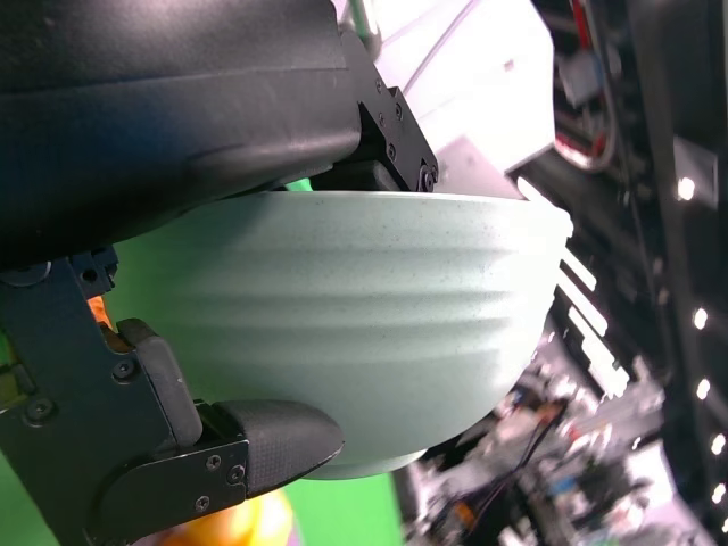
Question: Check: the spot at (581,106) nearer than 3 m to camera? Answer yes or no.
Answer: no

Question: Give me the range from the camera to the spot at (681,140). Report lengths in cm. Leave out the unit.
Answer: 370.9

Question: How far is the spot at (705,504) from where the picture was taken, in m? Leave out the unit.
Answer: 4.348

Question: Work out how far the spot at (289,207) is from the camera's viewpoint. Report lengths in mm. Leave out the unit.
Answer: 84

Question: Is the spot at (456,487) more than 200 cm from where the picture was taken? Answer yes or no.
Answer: yes

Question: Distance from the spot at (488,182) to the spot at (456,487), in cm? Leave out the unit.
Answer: 194.9

